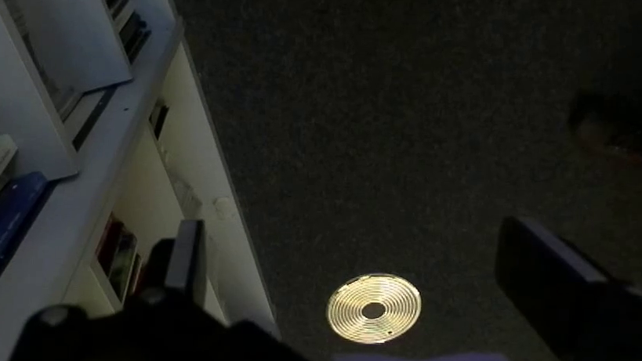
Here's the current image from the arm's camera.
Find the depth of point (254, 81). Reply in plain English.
The z-distance from the camera to point (254, 81) is 140 centimetres.
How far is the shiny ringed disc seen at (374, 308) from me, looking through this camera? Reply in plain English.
The estimated depth of the shiny ringed disc seen at (374, 308) from the camera is 186 centimetres.
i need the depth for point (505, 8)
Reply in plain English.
Point (505, 8) lies at roughly 139 centimetres from the camera.
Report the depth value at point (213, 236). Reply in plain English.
In this image, the depth of point (213, 236) is roughly 153 centimetres.
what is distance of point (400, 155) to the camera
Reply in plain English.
The z-distance from the camera to point (400, 155) is 157 centimetres.
